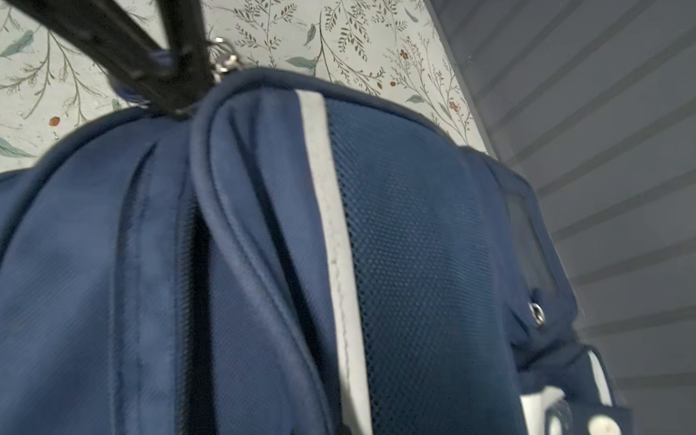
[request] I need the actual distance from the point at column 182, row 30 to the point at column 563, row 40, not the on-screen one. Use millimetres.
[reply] They're about 503 millimetres apart.
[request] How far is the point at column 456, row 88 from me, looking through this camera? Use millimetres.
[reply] Depth: 527 millimetres.
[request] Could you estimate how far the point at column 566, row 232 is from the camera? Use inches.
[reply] I'd estimate 18.1 inches.
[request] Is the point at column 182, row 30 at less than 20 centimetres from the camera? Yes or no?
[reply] yes
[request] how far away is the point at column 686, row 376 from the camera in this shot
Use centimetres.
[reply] Its depth is about 36.3 centimetres.
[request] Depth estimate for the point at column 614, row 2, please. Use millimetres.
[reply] That's 424 millimetres.
